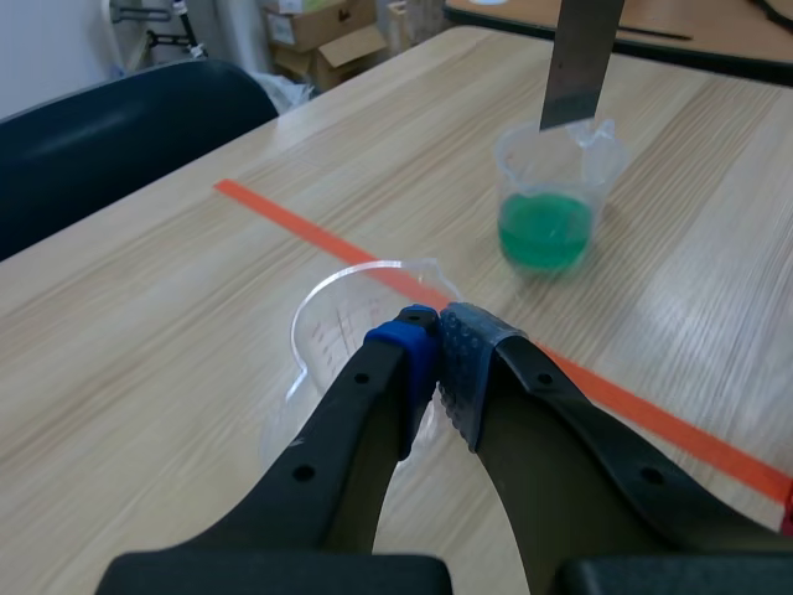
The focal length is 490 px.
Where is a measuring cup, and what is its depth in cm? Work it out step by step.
Position in the image: (560, 172)
Endpoints: (499, 197), (605, 195)
Apparent span = √((605 - 499)² + (197 - 195)²) = 106 px
Real span ≈ 8.1 cm
Distance = focal length · real span / apparent span = 490 · 8.1 / 106 = 37.4 cm
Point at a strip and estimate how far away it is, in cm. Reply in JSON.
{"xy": [703, 445], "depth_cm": 28.5}
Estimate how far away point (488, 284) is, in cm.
38.7
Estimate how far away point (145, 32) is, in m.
1.971
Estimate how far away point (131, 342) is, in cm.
36.8
